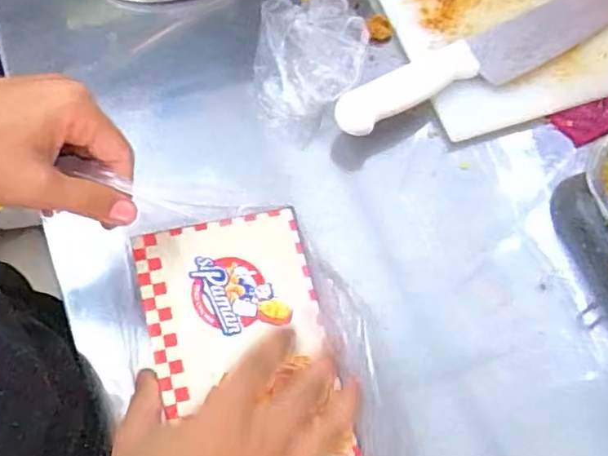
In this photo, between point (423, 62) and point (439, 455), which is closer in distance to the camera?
point (439, 455)

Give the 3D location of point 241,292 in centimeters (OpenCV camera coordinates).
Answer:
(-4.0, 4.1, 41.2)

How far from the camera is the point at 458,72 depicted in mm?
530

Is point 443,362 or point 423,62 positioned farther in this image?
point 423,62

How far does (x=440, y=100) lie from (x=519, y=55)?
0.081m

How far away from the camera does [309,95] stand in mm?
520

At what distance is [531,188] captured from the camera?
532mm

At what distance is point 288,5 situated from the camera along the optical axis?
56.4 cm

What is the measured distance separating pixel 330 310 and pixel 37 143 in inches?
8.24

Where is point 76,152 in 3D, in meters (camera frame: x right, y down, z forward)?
(-0.129, -0.043, 0.361)

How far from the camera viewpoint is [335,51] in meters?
0.521

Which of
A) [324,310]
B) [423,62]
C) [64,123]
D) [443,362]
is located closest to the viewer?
[64,123]

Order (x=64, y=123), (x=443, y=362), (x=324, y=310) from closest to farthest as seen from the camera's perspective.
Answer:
(x=64, y=123)
(x=324, y=310)
(x=443, y=362)

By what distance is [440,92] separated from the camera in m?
0.528

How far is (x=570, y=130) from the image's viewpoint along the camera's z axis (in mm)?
541

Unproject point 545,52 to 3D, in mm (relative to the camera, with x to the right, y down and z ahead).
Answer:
(205, -149, 551)

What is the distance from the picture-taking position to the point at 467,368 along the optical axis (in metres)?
0.470

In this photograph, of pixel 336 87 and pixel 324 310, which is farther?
pixel 336 87

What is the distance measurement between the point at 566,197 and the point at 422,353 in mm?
180

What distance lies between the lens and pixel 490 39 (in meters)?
0.547

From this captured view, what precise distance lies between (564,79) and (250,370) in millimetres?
373

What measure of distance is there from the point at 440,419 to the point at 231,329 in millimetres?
164

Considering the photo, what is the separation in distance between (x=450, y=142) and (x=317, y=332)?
0.219 metres
